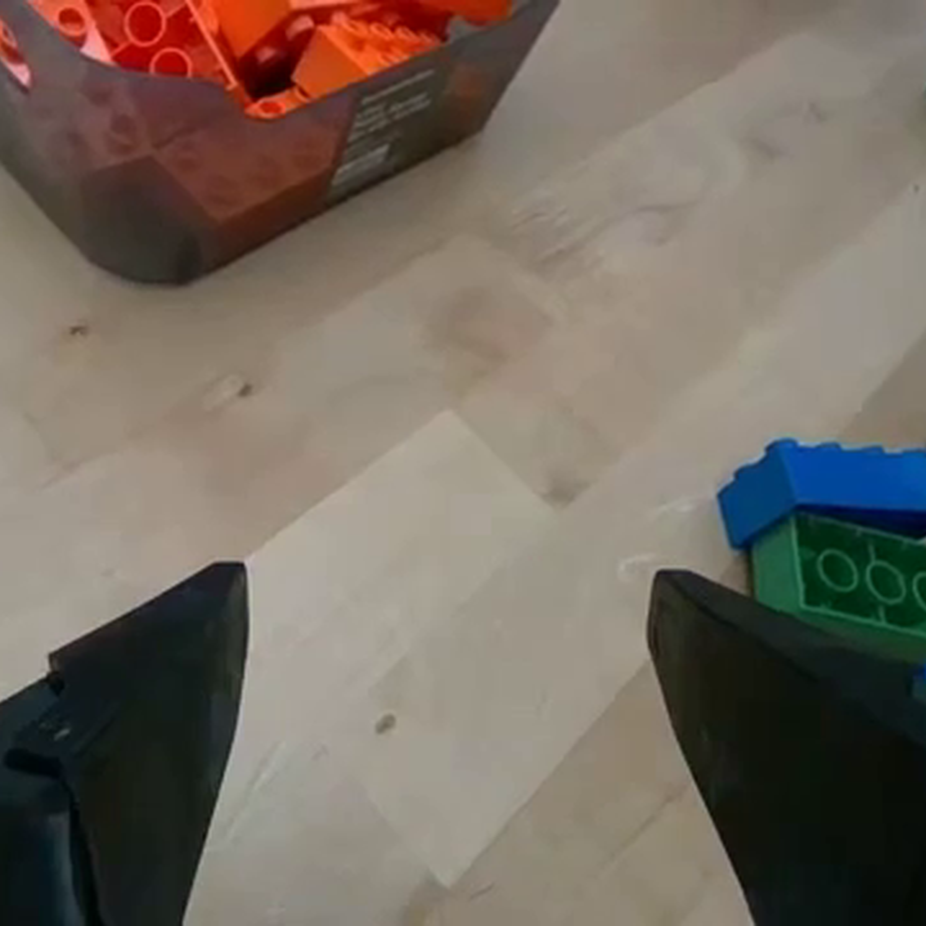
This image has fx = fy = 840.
Query: how much distance between gripper fingers and the blue block @ 896,492
[A] 0.548 m [B] 0.125 m [C] 0.335 m [D] 0.205 m
Result: [D]
Query: How should I move, left or right, to get my gripper in line with the green block @ 886,590?
[A] right [B] left
Result: [A]
Query: fingertips to the green block @ 886,590, forward component along the approach axis only?
[A] 0.129 m [B] 0.033 m [C] 0.065 m
Result: [A]
